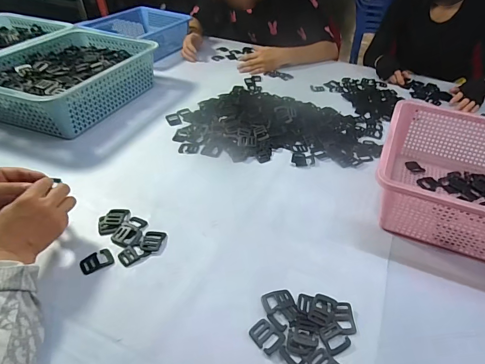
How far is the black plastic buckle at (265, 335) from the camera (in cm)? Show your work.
Edges: (253, 326), (279, 348)
Physical size ≈ 4.5 cm
Size in pixels = √((279 - 253)² + (348 - 326)²) = 34 px
Focal length ≈ 330 px
Distance = focal length × physical size / size in pixels = 330 × 4.5 / 34 = 43.7 cm
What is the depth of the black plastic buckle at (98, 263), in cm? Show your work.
Edges: (80, 268), (111, 254)
Physical size ≈ 5.3 cm
Size in pixels = √((111 - 80)² + (268 - 254)²) = 34 px
Distance = focal length × physical size / size in pixels = 330 × 5.3 / 34 = 51.4 cm
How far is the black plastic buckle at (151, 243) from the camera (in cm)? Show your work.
Edges: (140, 241), (164, 241)
Physical size ≈ 3.9 cm
Size in pixels = 164 - 140 = 24 px
Distance = focal length × physical size / size in pixels = 330 × 3.9 / 24 = 53.6 cm
